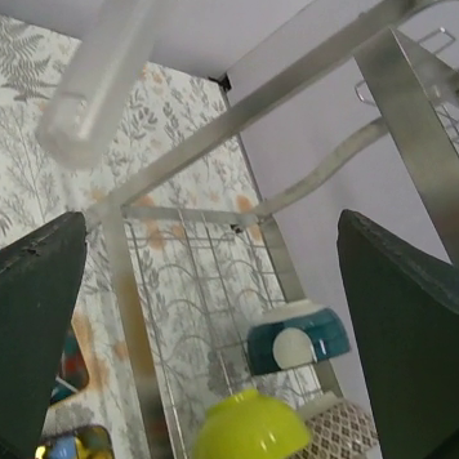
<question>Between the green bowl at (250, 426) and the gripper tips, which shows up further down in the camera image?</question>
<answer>the green bowl at (250, 426)</answer>
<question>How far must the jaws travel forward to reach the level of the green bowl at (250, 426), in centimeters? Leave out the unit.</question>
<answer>1.7</answer>
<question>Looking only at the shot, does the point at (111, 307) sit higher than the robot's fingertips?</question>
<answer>no</answer>
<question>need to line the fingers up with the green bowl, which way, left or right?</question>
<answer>right</answer>
